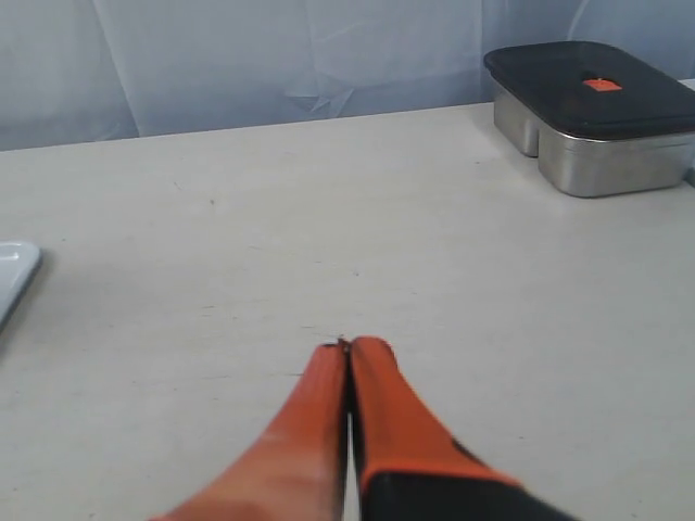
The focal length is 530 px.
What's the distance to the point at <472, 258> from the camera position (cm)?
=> 43.2 cm.
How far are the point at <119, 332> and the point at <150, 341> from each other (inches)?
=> 1.1 in.
